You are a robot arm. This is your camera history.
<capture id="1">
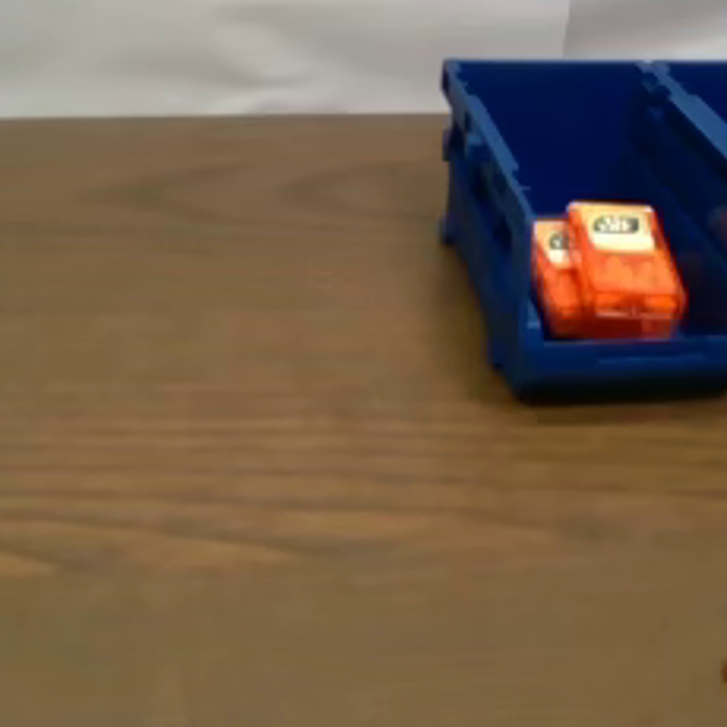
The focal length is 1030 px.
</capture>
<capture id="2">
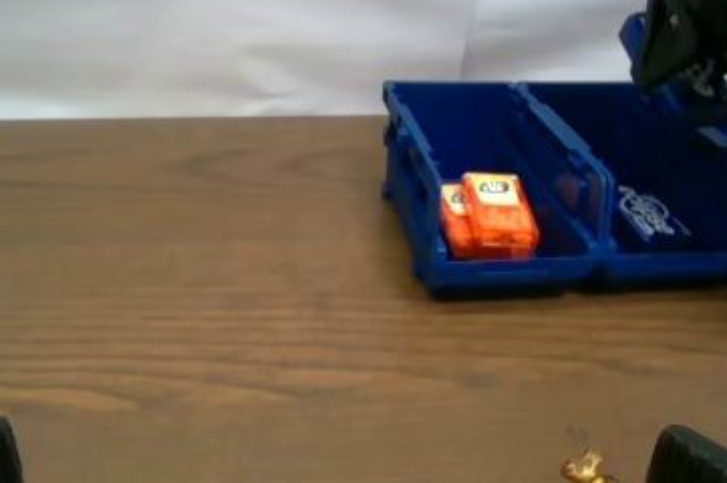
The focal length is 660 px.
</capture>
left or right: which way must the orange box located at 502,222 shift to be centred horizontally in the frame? Left
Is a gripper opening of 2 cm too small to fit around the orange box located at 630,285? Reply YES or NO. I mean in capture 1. YES
